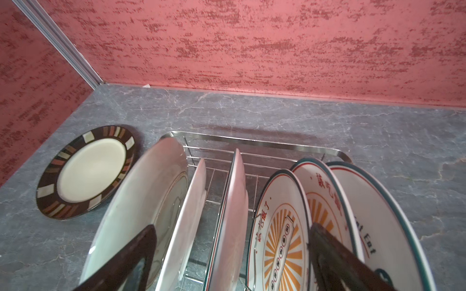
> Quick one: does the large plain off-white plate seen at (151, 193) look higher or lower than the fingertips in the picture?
higher
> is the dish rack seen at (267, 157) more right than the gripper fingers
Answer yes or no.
yes
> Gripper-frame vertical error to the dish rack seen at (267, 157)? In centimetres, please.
down: 10.7 centimetres
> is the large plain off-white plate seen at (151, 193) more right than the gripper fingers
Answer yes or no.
no
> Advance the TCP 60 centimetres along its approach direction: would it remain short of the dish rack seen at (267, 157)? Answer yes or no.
no
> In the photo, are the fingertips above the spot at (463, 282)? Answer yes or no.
yes
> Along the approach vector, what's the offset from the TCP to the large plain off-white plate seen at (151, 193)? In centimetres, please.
around 5.5 centimetres
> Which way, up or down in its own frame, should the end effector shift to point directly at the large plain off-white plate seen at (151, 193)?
down
